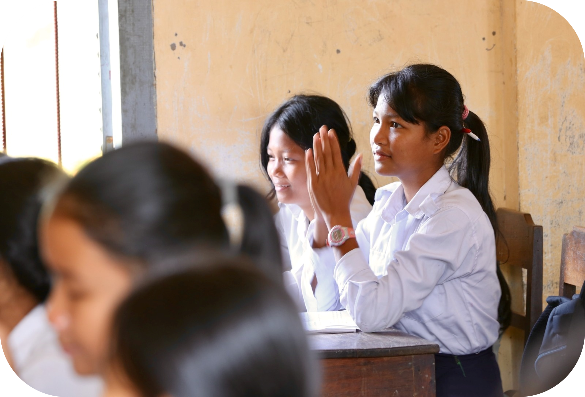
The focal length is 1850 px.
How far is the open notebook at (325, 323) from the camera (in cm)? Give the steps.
Endpoints: (302, 323), (354, 321)
True size ≈ 9.4 cm
Size in pixels = sqrt((354 - 302)^2 + (323 - 321)^2) = 52 px
Distance from the camera = focal length * true size / size in pixels = 1850 * 9.4 / 52 = 334.4 cm
